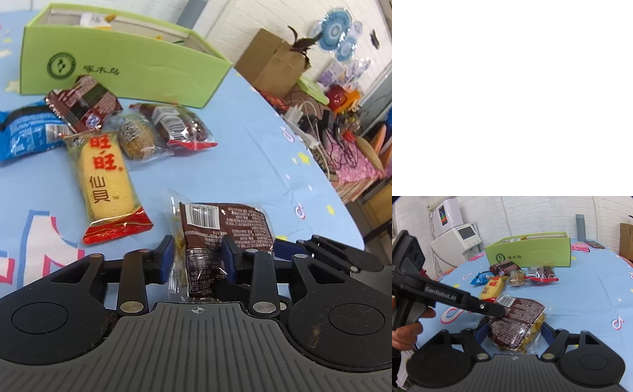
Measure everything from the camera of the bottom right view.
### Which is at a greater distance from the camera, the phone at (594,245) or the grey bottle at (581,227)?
the grey bottle

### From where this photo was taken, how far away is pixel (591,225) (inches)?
21.0 inches

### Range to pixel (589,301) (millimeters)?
184 millimeters

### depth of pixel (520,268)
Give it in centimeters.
33.4 centimeters

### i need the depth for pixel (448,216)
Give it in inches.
23.1 inches

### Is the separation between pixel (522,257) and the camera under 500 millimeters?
yes

